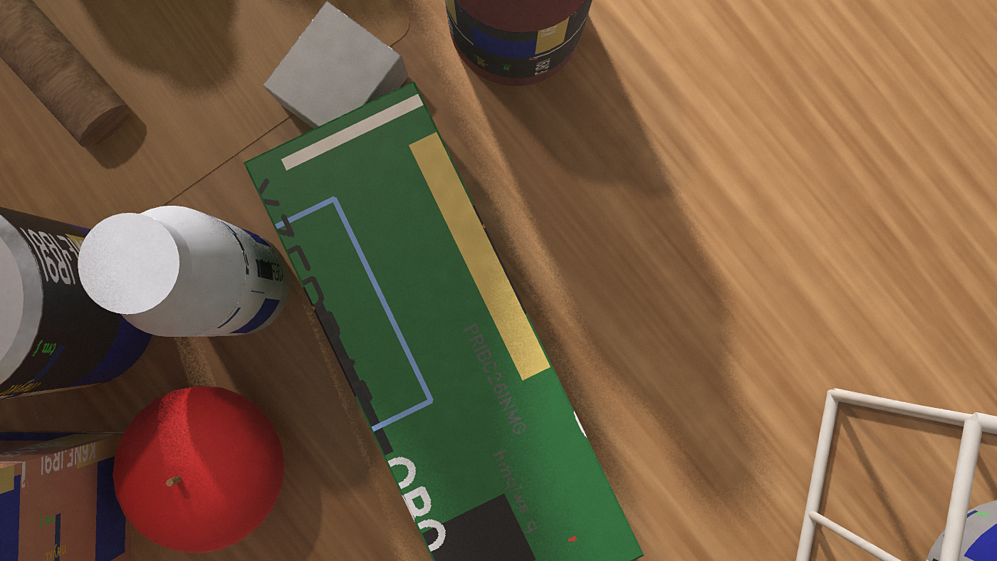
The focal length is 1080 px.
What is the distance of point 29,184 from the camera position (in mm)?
453

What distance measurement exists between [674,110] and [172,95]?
8.35 inches

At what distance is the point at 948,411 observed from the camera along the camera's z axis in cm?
33.1

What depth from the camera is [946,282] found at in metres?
0.453

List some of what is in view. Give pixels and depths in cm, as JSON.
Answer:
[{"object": "block", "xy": [334, 69], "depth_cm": 42.1}, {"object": "box", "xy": [437, 341], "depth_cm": 37.9}]

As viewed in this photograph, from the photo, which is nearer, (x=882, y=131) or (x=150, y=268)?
(x=150, y=268)

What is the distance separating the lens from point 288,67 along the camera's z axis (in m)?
0.421

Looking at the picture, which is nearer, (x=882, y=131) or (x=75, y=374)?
(x=75, y=374)

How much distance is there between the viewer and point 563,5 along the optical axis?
1.176 ft

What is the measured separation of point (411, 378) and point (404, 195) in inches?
2.55

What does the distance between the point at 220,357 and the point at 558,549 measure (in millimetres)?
168

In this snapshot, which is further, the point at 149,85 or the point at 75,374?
the point at 149,85

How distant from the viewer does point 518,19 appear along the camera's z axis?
35.9 cm

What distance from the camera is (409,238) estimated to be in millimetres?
381

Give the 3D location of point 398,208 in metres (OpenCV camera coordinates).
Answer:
(-0.035, -0.025, 0.381)

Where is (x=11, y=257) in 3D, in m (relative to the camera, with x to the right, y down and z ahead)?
(-0.149, -0.007, 0.329)

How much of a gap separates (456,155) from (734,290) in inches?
5.13

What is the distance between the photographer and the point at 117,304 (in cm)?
31.7
